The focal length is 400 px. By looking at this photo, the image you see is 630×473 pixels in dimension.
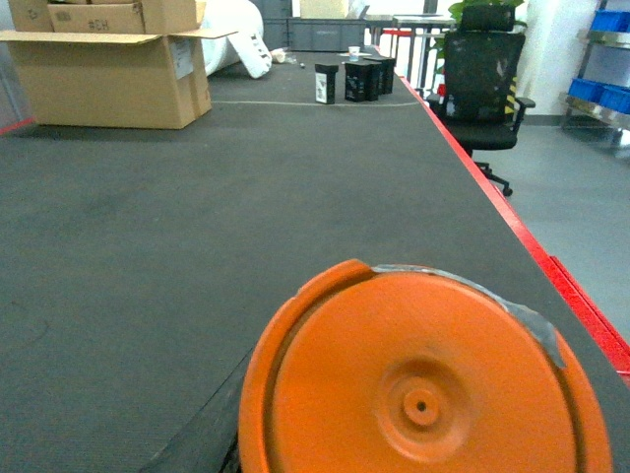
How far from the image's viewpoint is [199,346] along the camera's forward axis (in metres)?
0.444

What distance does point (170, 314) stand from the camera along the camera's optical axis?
48.8 centimetres

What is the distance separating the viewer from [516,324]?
2.80 inches

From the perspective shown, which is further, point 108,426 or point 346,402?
point 108,426

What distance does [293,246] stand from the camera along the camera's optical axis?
0.623m

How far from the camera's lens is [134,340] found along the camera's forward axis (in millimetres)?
450

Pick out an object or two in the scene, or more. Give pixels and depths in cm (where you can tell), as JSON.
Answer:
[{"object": "metal shelf", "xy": [610, 59]}, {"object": "round orange cap", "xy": [418, 378], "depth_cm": 7.0}, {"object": "black office chair", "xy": [484, 89]}]

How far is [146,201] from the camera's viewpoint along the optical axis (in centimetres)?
76.0

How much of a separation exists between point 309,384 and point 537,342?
0.136 feet

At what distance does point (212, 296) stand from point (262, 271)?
8.1 centimetres

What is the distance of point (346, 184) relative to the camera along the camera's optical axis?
838 millimetres

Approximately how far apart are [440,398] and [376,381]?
11 millimetres

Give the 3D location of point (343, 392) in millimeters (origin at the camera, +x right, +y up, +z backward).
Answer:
(4, -26, -70)

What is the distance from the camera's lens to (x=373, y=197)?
30.94 inches

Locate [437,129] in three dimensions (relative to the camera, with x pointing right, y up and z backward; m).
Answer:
(0.344, 0.345, -1.169)

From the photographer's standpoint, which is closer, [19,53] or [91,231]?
[91,231]

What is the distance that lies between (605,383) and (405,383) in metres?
0.452

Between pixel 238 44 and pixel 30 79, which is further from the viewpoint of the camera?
pixel 238 44
